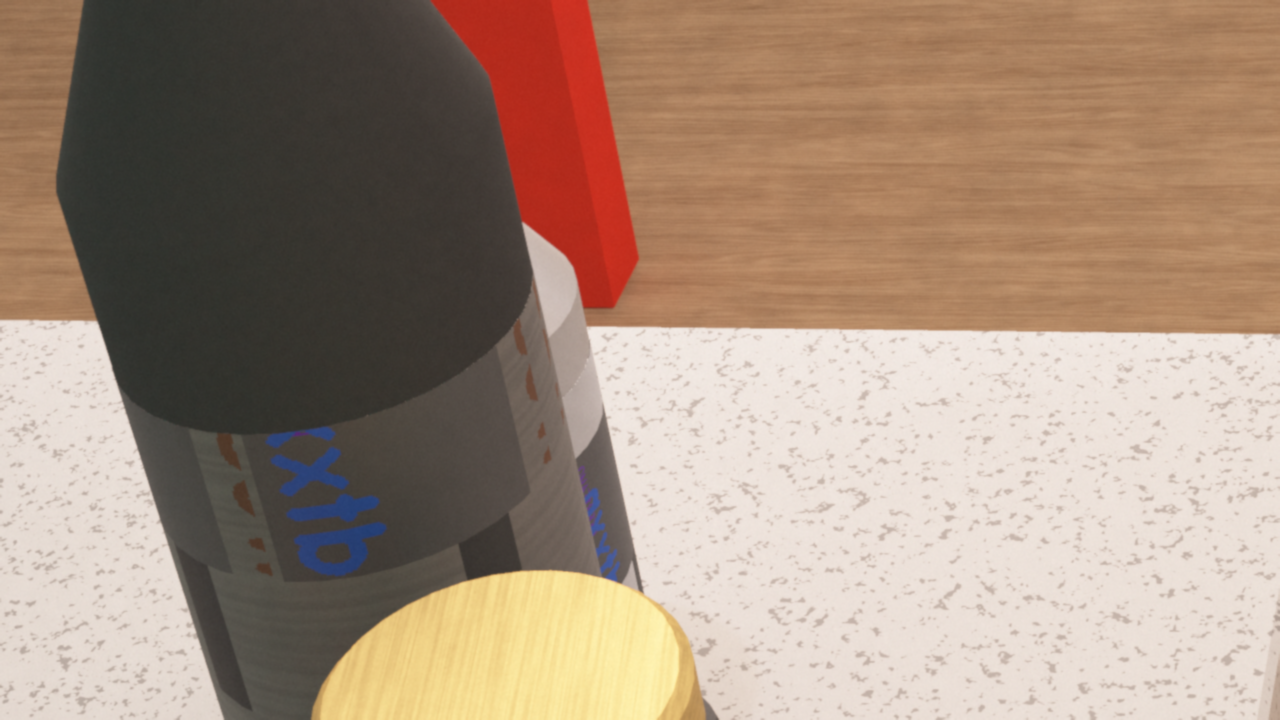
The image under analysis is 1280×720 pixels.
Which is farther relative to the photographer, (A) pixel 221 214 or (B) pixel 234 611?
(B) pixel 234 611

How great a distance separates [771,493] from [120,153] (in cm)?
27.0

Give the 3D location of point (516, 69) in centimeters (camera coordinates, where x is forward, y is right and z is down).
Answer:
(233.6, -9.7, -22.8)

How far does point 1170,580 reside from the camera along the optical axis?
662 millimetres

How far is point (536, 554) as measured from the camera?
0.528 metres

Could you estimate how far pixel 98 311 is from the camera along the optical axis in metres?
0.505

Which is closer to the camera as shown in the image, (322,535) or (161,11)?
(161,11)

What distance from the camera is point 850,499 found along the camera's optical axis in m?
0.708

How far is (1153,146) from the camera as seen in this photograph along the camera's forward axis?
2.518 m

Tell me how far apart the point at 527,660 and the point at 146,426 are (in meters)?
0.099

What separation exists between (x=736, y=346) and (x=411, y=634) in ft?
1.064

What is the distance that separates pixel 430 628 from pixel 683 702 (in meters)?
0.046

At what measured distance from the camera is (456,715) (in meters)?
0.439

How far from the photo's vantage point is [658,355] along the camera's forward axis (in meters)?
0.776

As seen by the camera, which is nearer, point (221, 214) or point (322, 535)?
point (221, 214)

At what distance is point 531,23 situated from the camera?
7.571ft

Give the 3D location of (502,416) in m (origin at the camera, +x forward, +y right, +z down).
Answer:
(0.511, -0.024, 0.010)

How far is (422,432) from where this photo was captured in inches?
19.70

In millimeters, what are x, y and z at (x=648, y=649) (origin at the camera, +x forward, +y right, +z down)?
(444, 1, 43)

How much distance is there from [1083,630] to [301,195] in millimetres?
249

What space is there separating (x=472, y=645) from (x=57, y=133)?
8.257 feet
